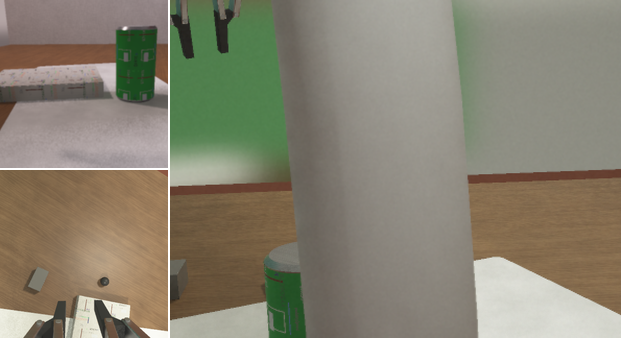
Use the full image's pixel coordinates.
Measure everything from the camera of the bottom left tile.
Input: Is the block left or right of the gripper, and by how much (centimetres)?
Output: Roughly 9.2 centimeters to the left.
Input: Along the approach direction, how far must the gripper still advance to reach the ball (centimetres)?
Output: Looks like 27.1 centimeters.
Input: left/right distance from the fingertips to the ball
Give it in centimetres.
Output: Something like 8.8 centimeters to the right.
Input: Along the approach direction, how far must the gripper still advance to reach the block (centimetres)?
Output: 24.3 centimeters or so.
